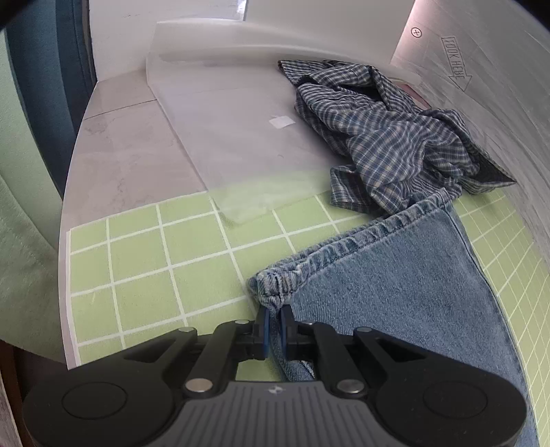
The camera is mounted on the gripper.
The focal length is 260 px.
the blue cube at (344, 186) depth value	not found
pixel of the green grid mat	(144, 261)
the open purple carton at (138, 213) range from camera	not in frame
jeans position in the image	(406, 289)
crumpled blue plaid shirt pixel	(395, 138)
